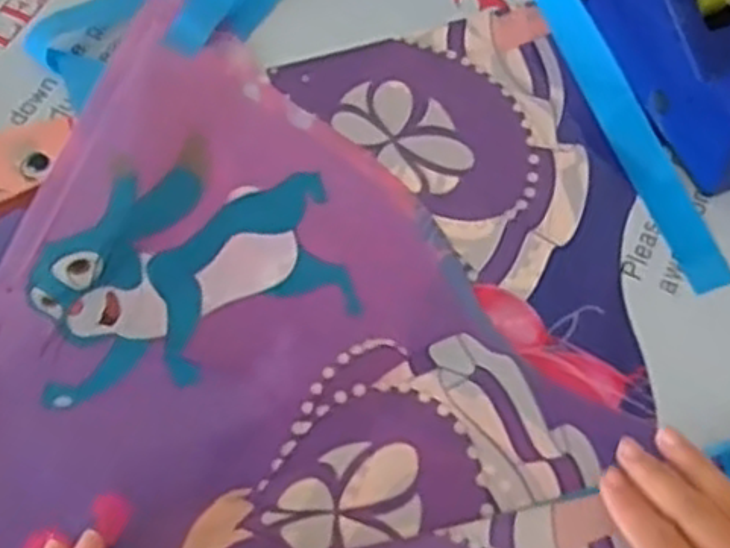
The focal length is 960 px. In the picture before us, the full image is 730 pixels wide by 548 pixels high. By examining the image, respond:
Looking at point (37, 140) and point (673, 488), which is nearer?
point (673, 488)

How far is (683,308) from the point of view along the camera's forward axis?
18.94 inches

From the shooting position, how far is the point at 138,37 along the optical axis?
0.568 m

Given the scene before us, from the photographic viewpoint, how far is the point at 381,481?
1.492ft

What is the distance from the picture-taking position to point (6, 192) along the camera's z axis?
53.8 cm

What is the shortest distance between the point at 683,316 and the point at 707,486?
11.1 centimetres

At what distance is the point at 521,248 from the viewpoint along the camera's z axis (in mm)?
504

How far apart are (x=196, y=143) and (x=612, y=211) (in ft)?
0.759

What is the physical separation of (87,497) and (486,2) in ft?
1.174

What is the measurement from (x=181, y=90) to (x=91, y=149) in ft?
0.195

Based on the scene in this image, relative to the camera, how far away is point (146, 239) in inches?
20.22

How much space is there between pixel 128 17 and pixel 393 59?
0.158m

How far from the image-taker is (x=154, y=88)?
1.813 ft

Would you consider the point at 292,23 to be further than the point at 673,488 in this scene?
Yes

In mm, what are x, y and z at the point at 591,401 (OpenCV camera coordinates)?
(110, 62, 460)

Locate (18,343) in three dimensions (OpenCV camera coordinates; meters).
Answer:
(-0.166, 0.033, 0.489)

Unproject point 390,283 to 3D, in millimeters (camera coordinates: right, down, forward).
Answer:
(14, 4, 497)

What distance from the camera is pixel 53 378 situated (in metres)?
0.481

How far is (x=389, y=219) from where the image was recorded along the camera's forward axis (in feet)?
1.681

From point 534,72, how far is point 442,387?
0.203 meters
